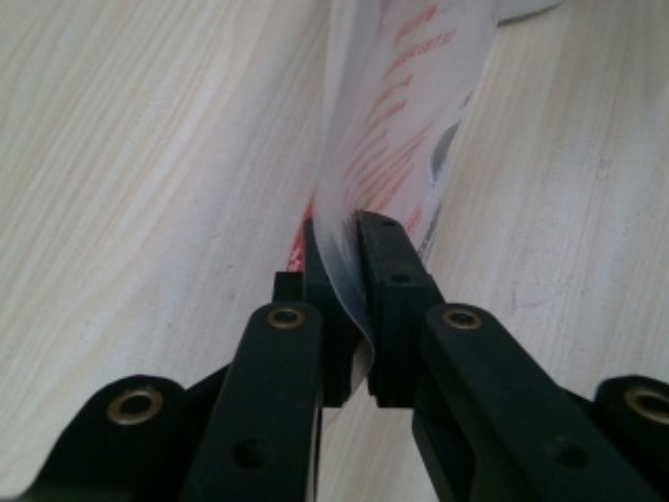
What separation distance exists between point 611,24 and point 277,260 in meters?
0.200

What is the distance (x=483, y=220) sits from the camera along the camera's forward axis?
0.194 meters

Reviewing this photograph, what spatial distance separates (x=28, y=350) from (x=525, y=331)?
0.659 feet

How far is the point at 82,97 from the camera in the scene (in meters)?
0.223

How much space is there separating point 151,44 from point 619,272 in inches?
9.63

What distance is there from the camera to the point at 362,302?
0.305ft

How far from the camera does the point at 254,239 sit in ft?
0.639

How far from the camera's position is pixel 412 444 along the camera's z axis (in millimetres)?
166

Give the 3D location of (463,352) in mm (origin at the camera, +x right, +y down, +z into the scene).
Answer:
(19, 15, 69)

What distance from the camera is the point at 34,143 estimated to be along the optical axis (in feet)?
0.707

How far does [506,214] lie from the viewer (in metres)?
0.194

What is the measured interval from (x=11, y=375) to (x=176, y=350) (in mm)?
69

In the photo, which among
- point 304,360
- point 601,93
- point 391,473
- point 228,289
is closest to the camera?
point 304,360

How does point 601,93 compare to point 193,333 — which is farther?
point 601,93

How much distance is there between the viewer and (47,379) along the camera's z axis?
178mm

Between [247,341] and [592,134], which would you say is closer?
[247,341]

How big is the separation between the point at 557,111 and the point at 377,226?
144 millimetres

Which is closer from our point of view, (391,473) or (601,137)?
(391,473)

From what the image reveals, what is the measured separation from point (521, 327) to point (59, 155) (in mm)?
221

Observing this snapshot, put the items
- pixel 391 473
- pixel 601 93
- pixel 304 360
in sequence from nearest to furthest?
pixel 304 360
pixel 391 473
pixel 601 93

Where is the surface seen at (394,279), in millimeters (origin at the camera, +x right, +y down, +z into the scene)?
(11, 5, 87)

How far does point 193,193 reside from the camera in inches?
8.00

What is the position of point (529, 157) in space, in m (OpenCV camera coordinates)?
(0.086, -0.041, 0.203)
